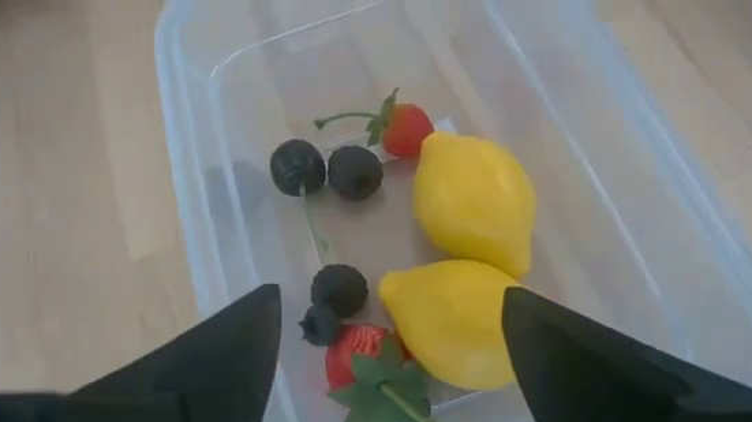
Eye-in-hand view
how far from the container at [509, 66] are the gripper tips right now
(Unit: centimeters) A rough figure will do. Digits only. Answer: 17
how far left-right is the strawberry at [400, 127] relative to the hand
(Unit: centimeters) A rough figure will do. Digits only. Count left as positive. Answer: -1
What distance along the pointing axis separates the jaws from the green stem at [400, 402] in centimeters? A rough figure will do. Digits only. Answer: 3
Going 4.2 cm along the direction the fingers point: short of the strawberry at [400, 127] still? Return a boolean. Answer: True
